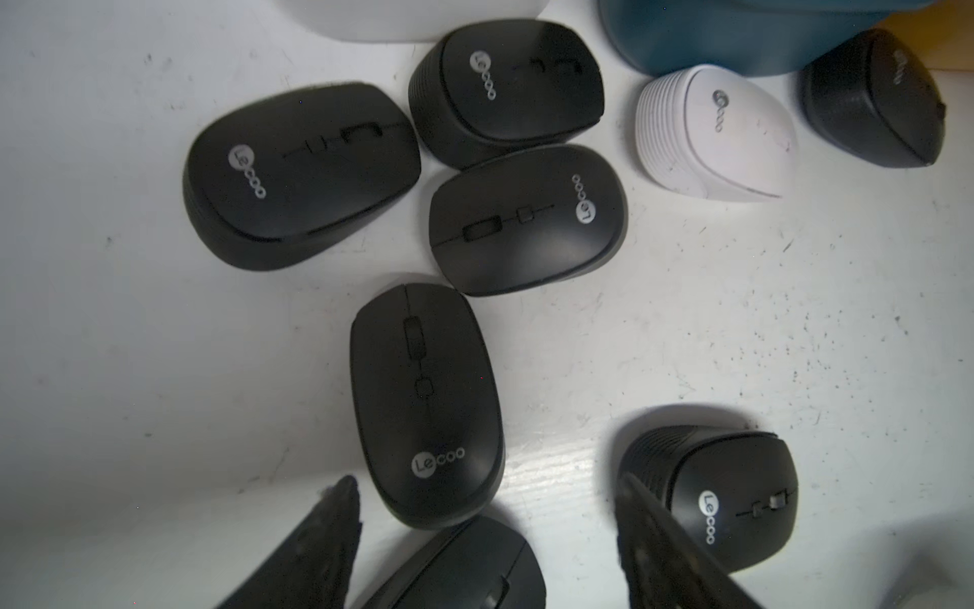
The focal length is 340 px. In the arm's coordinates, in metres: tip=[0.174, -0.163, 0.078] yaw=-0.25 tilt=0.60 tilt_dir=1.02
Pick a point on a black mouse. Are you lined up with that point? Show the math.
Black mouse: at (459, 568)
Going straight down, the gripper lands at: (464, 444)
Offset right in the picture ≈ 0.000 m
Offset up in the picture ≈ -0.051 m
Picture right, in the arm's axes = (cos(yaw), sin(yaw)) = (cos(-0.25), sin(-0.25)) = (0.969, -0.247)
Picture up, in the arm's axes = (-sin(yaw), cos(yaw)) = (0.247, 0.969)
Move = offset right * picture right + offset up * picture up = 0.000 * (0.969, -0.247) + (-0.051) * (0.247, 0.969) = (-0.013, -0.049) m
New position = tip + move = (0.174, -0.163) + (-0.013, -0.049) = (0.161, -0.212) m
Distance to move = sqrt((-0.013)^2 + (-0.049)^2) = 0.051 m
Lined up (within 0.02 m)? 0.051 >= 0.02, so no
